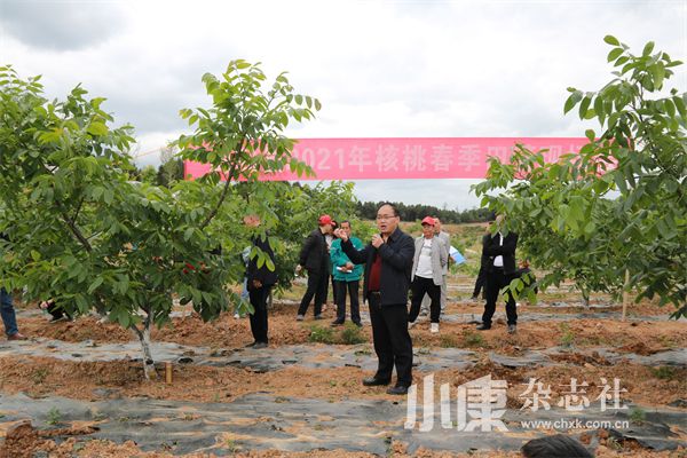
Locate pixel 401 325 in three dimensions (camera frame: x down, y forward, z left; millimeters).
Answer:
(879, 5410, -526)

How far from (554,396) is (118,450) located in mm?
3496

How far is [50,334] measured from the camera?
8.77 m

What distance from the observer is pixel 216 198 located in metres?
5.54

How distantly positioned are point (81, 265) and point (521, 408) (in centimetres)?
372

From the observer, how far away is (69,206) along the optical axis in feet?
16.9

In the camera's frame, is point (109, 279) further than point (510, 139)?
No

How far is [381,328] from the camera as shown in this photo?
571cm

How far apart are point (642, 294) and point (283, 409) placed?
10.5 ft

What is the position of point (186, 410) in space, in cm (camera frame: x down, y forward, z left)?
(145, 475, 126)

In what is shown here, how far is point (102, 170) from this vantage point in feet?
15.3

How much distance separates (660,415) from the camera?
4.49 meters

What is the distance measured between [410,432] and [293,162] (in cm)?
254

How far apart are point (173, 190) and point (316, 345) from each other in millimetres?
3395

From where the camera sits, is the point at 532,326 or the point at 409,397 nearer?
the point at 409,397

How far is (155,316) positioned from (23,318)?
640 centimetres

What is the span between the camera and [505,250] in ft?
27.1

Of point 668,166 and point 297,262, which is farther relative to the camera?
point 297,262

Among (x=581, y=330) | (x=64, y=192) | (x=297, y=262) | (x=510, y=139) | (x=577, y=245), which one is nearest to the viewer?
(x=64, y=192)

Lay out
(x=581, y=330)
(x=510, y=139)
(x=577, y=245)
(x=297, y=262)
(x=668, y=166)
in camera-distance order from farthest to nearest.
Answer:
(x=510, y=139)
(x=297, y=262)
(x=581, y=330)
(x=577, y=245)
(x=668, y=166)

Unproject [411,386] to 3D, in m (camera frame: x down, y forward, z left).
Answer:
(1.46, 5.52, -0.63)

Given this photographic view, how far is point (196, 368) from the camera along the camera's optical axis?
6.28 m

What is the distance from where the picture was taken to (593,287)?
11.4 m
